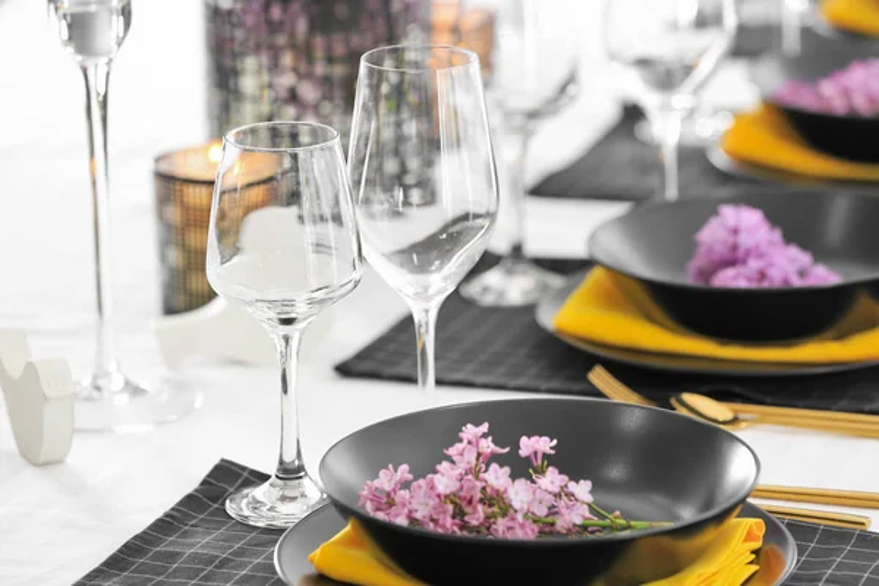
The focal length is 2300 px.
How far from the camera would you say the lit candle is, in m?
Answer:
1.36m.
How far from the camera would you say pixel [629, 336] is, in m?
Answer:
1.29m.
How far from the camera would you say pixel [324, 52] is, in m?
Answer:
1.51m.
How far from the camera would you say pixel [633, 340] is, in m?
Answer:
1.28m.
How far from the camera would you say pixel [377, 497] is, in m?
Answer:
0.98m.
